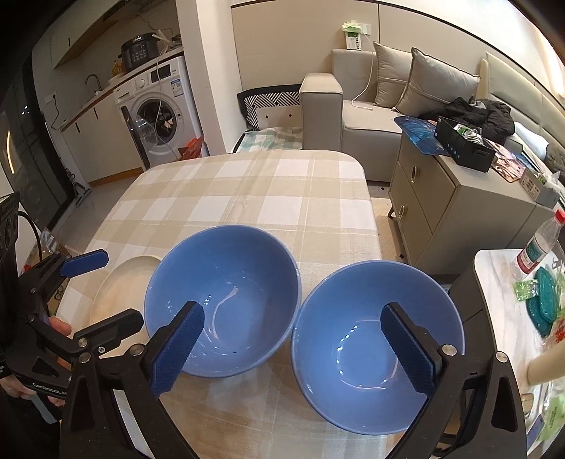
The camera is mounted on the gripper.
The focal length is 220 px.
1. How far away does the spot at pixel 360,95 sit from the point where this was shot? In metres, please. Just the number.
1.156
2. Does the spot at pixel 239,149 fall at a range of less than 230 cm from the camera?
Yes
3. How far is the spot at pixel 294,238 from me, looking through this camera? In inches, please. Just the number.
13.8
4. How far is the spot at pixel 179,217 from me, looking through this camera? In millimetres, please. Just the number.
412
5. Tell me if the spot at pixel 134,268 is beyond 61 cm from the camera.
No
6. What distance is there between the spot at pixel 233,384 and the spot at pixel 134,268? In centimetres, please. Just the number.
25.0
